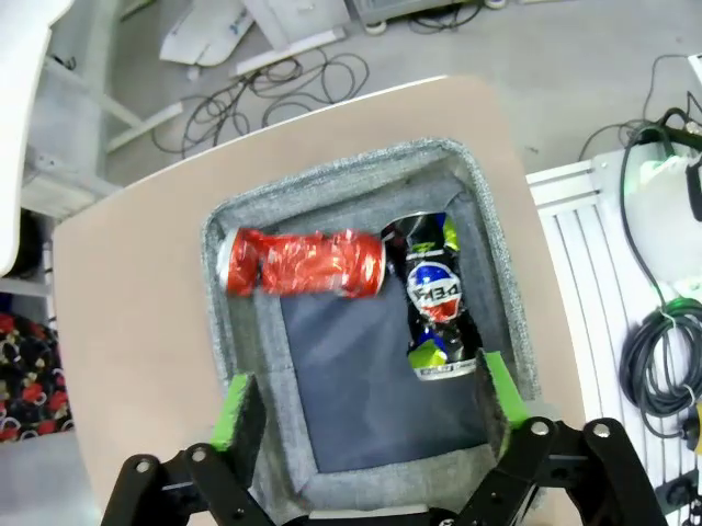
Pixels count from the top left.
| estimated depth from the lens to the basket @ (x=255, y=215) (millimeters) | 325 |
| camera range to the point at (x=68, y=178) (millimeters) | 742 |
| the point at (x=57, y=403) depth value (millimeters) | 688 |
